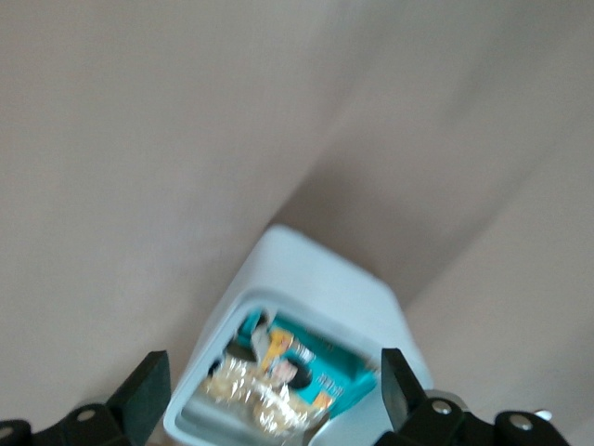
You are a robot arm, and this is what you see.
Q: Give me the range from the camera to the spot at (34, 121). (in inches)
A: 11.5 in.
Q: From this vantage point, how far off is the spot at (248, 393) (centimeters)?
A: 28.5 cm.
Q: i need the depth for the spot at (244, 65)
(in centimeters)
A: 27.3 cm.
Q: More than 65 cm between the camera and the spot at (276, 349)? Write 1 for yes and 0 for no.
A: 0
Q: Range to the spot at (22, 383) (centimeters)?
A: 40.8 cm.
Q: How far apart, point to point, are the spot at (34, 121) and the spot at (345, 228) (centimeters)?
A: 27.6 cm.
